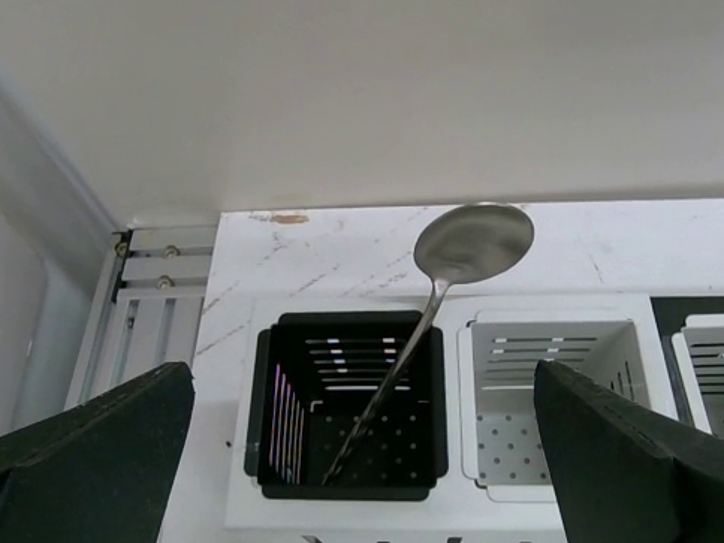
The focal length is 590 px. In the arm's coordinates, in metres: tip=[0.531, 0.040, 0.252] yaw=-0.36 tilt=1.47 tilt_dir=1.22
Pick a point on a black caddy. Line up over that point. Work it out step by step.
Black caddy: pixel (272, 422)
Where the gripper would land: (381, 489)
Offset right in the picture ≈ -0.051 m
Offset up in the picture ≈ 0.035 m
Picture right, in the arm's axes = (cos(yaw), sin(yaw)) = (cos(-0.36), sin(-0.36)) = (0.936, -0.352)
Picture up, in the arm's axes = (-sin(yaw), cos(yaw)) = (0.352, 0.936)
Move = offset right * picture right + offset up * picture up = -0.051 * (0.936, -0.352) + 0.035 * (0.352, 0.936) = (-0.035, 0.051) m
Target = tip + move = (0.531, 0.040) + (-0.035, 0.051) = (0.496, 0.091) m
Length of the move = sqrt((-0.035)^2 + 0.051^2) = 0.062 m
Already lined up (within 0.02 m)? 0.062 >= 0.02, so no
